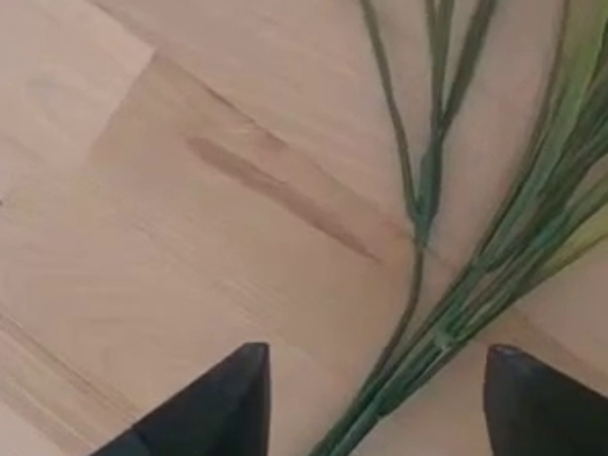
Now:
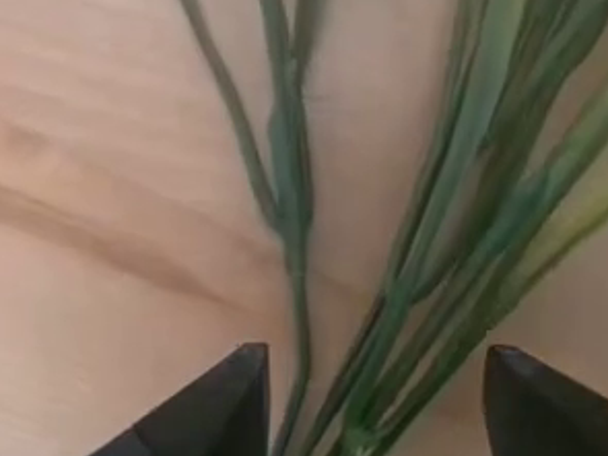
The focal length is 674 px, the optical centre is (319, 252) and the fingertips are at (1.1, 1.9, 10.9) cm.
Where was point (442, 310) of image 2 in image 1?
[502, 278]
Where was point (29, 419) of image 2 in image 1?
[247, 310]
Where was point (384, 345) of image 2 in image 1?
[466, 292]
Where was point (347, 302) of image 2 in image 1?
[445, 268]
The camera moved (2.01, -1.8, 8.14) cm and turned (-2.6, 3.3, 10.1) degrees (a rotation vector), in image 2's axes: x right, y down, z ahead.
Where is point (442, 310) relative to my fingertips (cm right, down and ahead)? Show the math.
Match in image 1: (502, 278)
Lens distortion: small
Without the rotation = (502, 278) rotated by (2.6, -3.3, -10.1) degrees = (460, 219)
Shift in y = 219 - 310 = -91 px
Pixels from centre = 219 - 252 = -33 px
Depth = (focal length × move down - pixels from centre × move ahead) / shift = (674 × (-1.8) - (-33) × 8.14) / (-91) = (-1213.2 - (-268.62)) / (-91) = -944.58 / (-91) = 10.4 cm
Right of the camera = (x - centre x) × depth / focal length = (442 - 319) × 10.4 / 674 = 1.9 cm
Down from the camera = (y - centre y) × depth / focal length = (310 - 252) × 10.4 / 674 = 0.9 cm
Offset = (right, down, depth) - fingertips = (1.9, 0.9, 10.4) - (1.1, 1.9, 10.9) = (0.8, -1.0, -0.5) cm
Would the fingertips close on that exact spot? maybe
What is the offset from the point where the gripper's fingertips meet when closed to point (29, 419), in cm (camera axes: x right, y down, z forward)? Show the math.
Match in image 1: (247, 310)
Lens distortion: small
Without the rotation = (247, 310) rotated by (2.6, -3.3, -10.1) degrees = (217, 295)
Shift in x = 217 - 29 = 188 px
Pixels from centre = 217 - 319 = -102 px
Depth = (focal length × move right - pixels from centre × move ahead) / shift = (674 × 2.01 - (-102) × 8.14) / 188 = (1354.74 - (-830.28)) / 188 = 2185.02 / 188 = 11.6 cm
Right of the camera = (x - centre x) × depth / focal length = (29 - 319) × 11.6 / 674 = -5.0 cm
Down from the camera = (y - centre y) × depth / focal length = (419 - 252) × 11.6 / 674 = 2.9 cm
Offset = (right, down, depth) - fingertips = (-5.0, 2.9, 11.6) - (1.1, 1.9, 10.9) = (-6.1, 1.0, 0.7) cm
Would the fingertips close on that exact spot? no
